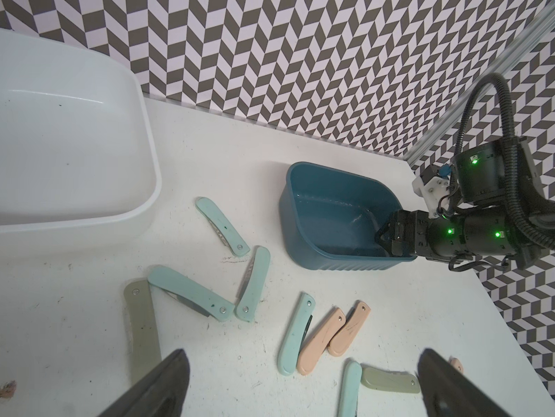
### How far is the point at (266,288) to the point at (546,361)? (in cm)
It's about 70.4 centimeters.

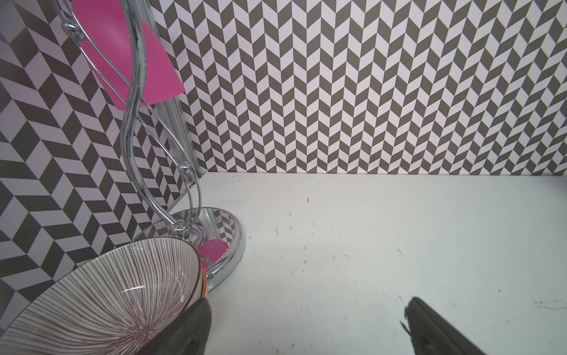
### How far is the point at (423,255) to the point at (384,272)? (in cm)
It's about 6.9 centimeters.

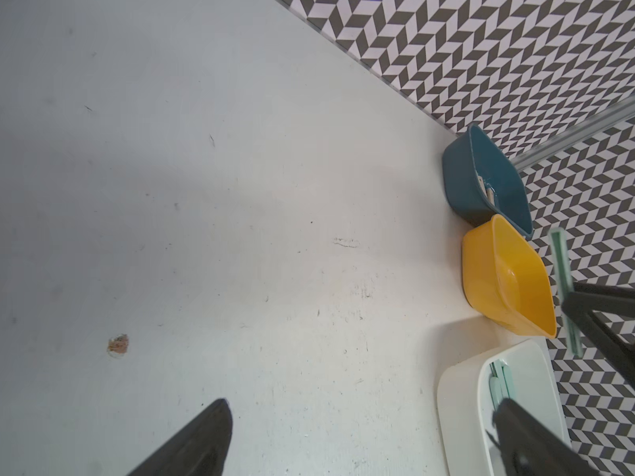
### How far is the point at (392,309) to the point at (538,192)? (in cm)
It's about 69.4 centimeters.

